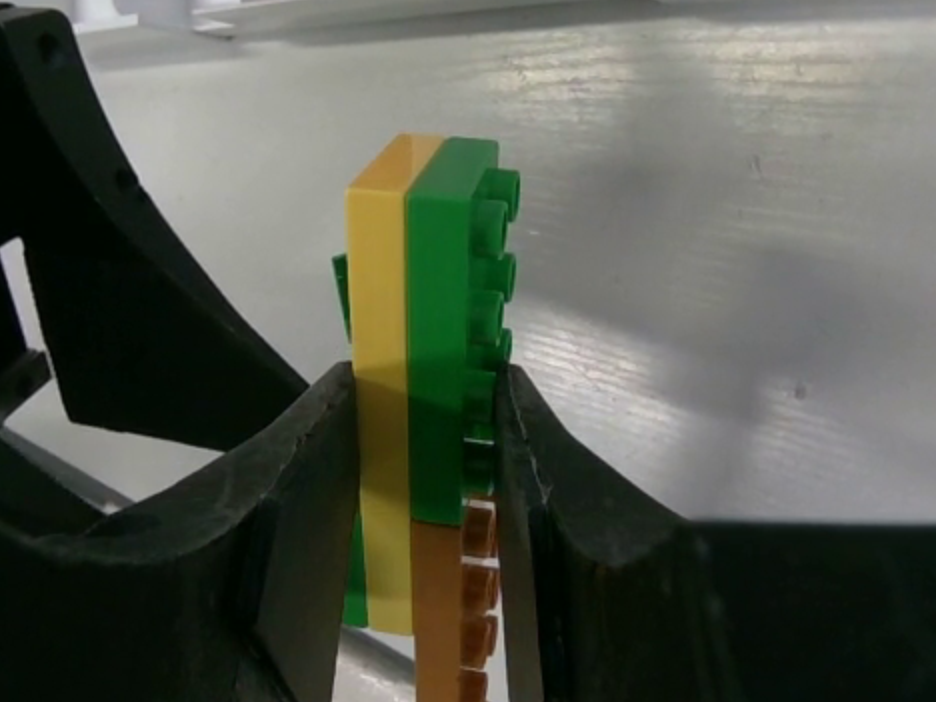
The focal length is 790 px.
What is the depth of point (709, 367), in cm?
22.6
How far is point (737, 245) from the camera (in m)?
0.219
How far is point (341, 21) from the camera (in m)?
0.289
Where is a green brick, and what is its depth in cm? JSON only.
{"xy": [461, 207], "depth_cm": 11.9}
